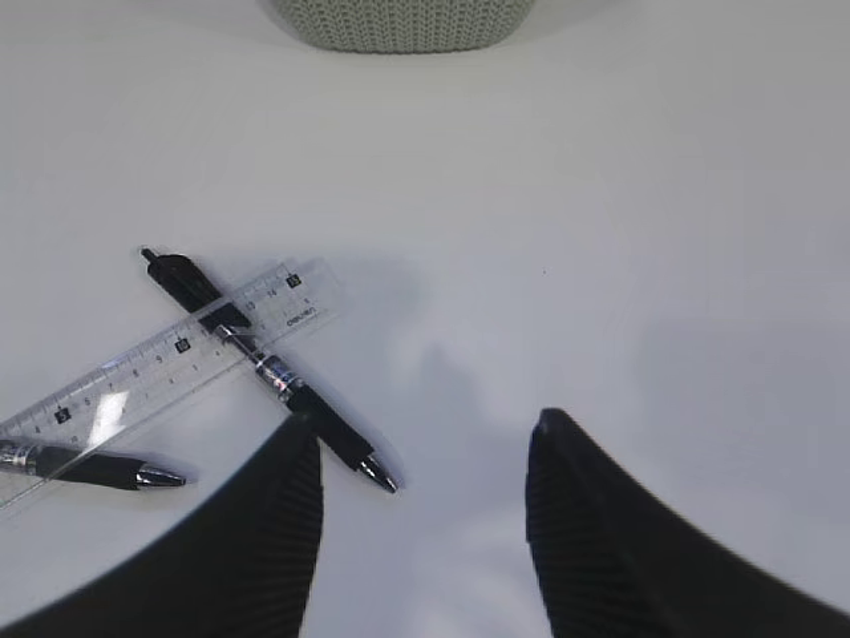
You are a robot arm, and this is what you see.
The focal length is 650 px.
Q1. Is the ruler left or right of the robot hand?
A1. Left.

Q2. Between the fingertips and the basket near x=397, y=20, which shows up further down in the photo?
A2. The fingertips.

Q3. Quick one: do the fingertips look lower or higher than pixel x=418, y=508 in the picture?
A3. Higher.

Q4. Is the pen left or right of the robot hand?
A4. Left.

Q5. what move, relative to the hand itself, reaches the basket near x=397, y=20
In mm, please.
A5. Left by 6 millimeters, then up by 63 millimeters, then forward by 220 millimeters.

